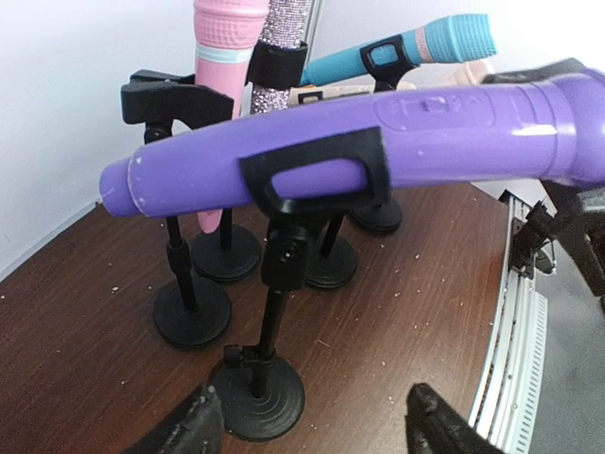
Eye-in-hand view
At what distance from the camera does the worktop at (x=425, y=312) appear (centimetres)?
=> 47.8
Between the spot at (x=81, y=293) and the spot at (x=423, y=229), how much farther out is the latter (centimetres)?
=> 22.8
Estimate the real-world distance between the worktop at (x=425, y=312) and the spot at (x=334, y=123). Measure in centimetres.
=> 45.5
Work out how far the spot at (x=539, y=51) is from the camera's viewpoint. Measure in centimetres.
=> 53.0
I need to know which is nearer the camera, the spot at (x=334, y=123) or the stand at (x=274, y=312).
=> spot at (x=334, y=123)
Answer this for the image: the spot at (x=191, y=192) closer to the camera than the spot at (x=451, y=78)?
=> Yep.
